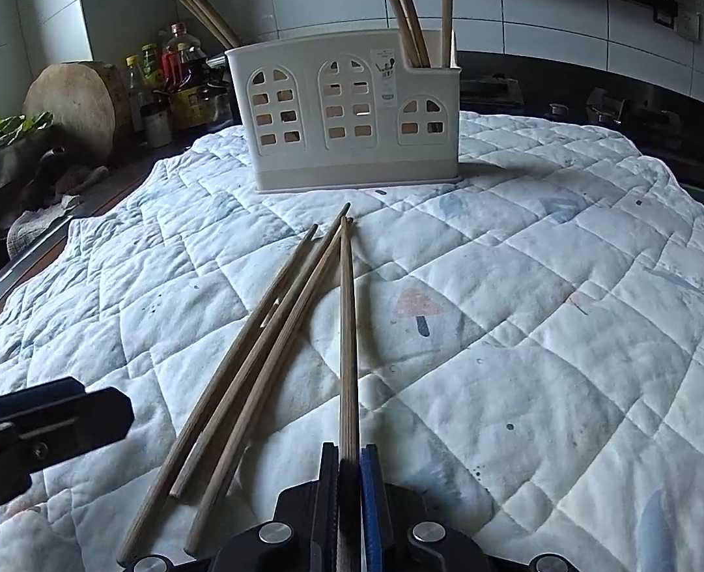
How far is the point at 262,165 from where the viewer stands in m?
0.352

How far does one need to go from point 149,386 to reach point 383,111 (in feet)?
0.885

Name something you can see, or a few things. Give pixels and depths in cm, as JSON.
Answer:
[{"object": "cream plastic holder", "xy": [351, 114], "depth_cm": 31.6}]

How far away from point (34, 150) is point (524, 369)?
899mm

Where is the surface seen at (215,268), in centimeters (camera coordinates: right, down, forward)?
(-9.2, -1.4, 26.2)

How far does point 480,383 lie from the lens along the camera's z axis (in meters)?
0.160

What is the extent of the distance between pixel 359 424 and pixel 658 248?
270 millimetres

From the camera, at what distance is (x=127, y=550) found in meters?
0.103

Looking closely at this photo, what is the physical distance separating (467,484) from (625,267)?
0.196m

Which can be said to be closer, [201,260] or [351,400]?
[351,400]

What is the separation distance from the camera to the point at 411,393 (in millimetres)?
160

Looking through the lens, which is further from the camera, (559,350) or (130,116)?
(130,116)

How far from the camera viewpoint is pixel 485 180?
1.151 ft

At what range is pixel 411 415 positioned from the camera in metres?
0.150

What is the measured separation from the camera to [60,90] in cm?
62.9

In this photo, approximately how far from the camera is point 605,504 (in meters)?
0.106

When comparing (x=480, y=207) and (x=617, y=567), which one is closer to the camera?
(x=617, y=567)

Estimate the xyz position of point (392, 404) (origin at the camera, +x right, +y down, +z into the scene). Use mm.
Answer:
(16, 47, 156)
